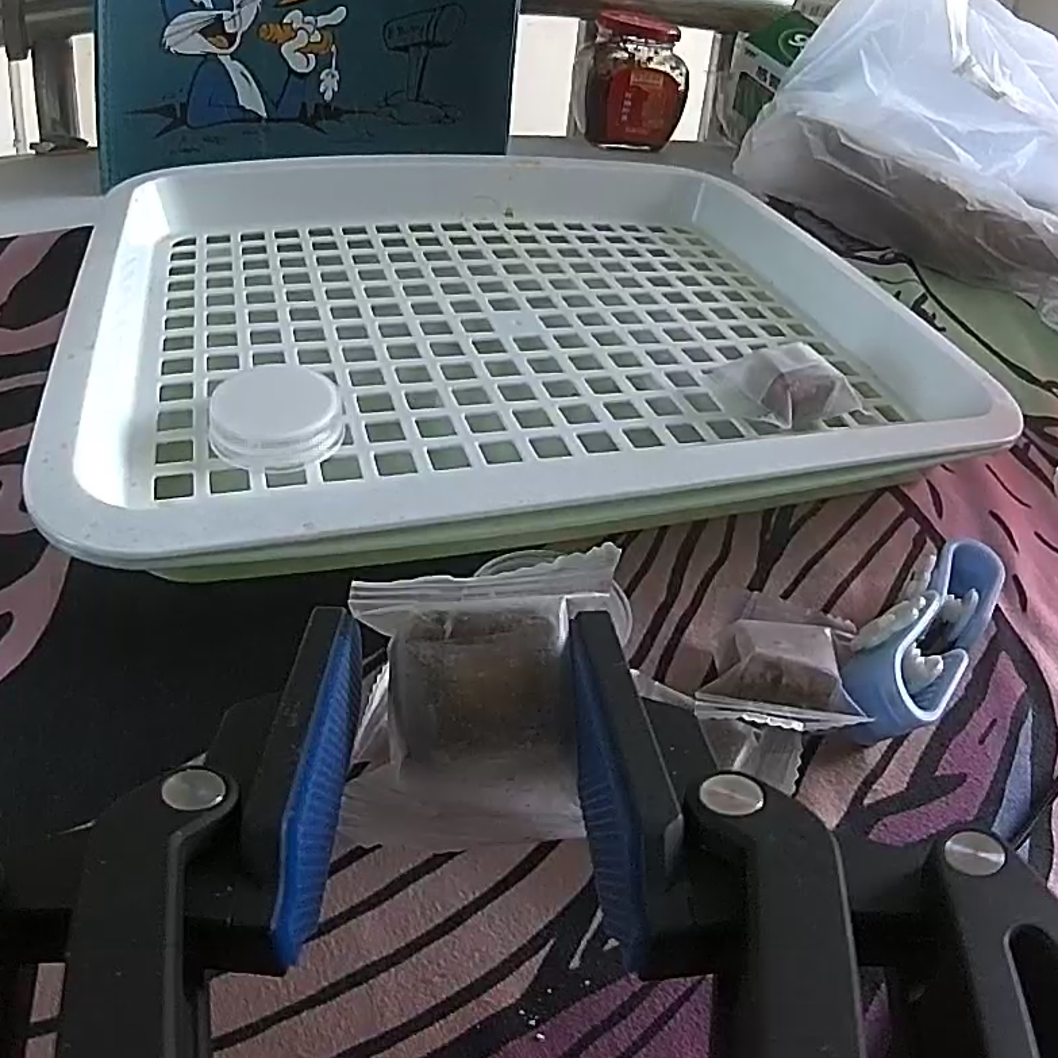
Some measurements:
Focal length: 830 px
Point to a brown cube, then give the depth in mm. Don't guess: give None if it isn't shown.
(480, 716), 115 millimeters
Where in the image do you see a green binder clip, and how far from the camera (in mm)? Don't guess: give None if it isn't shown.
None
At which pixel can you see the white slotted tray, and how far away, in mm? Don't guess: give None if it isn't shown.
(126, 446), 229 millimeters
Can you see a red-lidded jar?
Yes.
